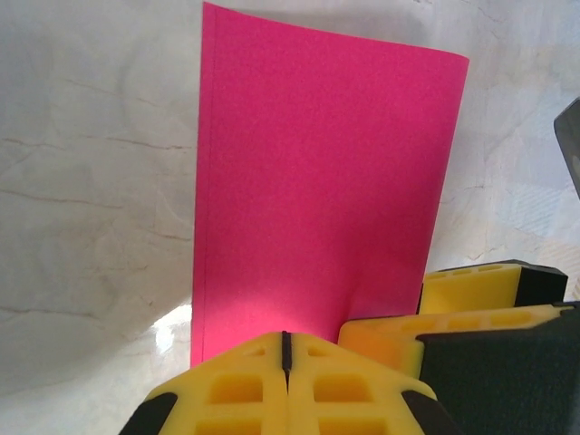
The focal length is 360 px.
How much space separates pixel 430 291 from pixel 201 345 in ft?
0.343

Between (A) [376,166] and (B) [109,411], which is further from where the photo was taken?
(A) [376,166]

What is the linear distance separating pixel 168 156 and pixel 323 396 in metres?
0.064

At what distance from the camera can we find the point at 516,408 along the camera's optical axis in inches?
3.19

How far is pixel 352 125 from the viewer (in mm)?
116

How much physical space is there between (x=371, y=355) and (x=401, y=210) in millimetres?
59

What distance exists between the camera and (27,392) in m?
0.079

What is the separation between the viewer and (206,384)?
67mm

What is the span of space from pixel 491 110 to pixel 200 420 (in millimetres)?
205

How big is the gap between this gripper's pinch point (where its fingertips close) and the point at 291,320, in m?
0.029

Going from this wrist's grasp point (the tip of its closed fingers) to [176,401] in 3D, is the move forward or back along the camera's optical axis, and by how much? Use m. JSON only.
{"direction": "back", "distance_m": 0.032}

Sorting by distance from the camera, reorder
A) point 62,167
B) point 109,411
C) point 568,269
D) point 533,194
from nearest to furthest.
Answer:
point 62,167 < point 109,411 < point 533,194 < point 568,269

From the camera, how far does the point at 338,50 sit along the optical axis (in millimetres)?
107

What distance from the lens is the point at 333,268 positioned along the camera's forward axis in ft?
0.417

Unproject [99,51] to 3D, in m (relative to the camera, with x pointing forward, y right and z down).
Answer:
(0.070, -0.037, -0.034)

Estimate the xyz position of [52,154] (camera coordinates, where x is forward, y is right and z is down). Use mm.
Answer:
(70, -46, -13)

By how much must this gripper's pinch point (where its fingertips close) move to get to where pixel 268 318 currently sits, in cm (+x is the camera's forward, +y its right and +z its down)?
(2.4, -0.6, -0.2)

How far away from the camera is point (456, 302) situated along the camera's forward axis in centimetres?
15.6

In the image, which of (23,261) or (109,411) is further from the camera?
(109,411)

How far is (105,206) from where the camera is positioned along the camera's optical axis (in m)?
0.079

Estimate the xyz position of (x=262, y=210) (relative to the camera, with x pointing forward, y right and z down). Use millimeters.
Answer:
(105, -7, -2)

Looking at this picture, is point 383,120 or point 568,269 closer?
point 383,120

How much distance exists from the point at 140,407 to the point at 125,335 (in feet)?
0.116

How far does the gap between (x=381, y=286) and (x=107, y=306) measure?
0.099m

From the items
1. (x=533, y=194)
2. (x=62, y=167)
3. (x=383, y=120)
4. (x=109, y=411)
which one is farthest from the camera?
(x=533, y=194)

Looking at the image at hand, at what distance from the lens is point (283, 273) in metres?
0.115

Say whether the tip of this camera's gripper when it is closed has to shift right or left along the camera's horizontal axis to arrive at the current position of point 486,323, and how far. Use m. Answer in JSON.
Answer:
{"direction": "right", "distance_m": 0.052}
